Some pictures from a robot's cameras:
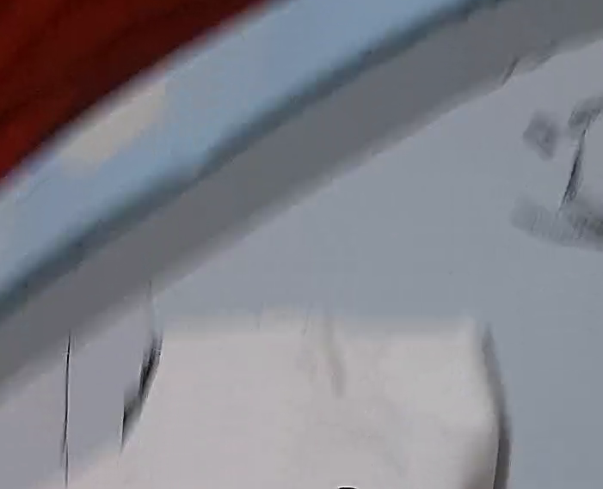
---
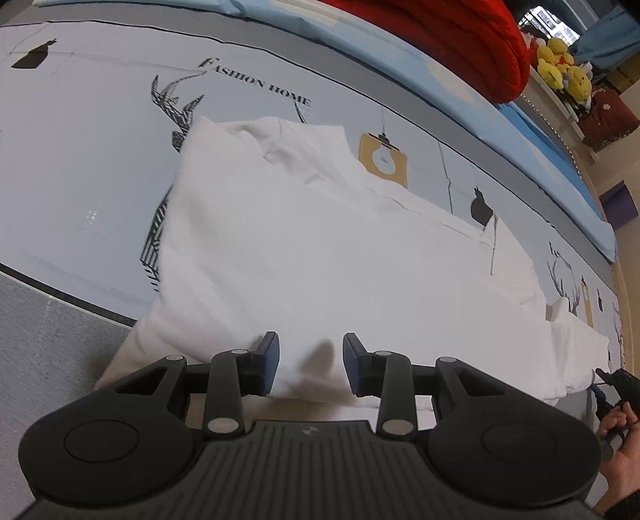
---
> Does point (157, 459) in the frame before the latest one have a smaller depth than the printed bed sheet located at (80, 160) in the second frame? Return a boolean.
False
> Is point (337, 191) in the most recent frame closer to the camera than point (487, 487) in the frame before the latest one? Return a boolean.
False
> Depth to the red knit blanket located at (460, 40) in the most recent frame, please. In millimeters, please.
About 411 mm.
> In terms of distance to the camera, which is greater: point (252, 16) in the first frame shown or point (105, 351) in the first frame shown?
Point (252, 16) in the first frame shown.
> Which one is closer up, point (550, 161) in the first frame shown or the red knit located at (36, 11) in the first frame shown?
Point (550, 161) in the first frame shown.
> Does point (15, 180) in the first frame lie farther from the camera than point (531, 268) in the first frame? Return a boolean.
True
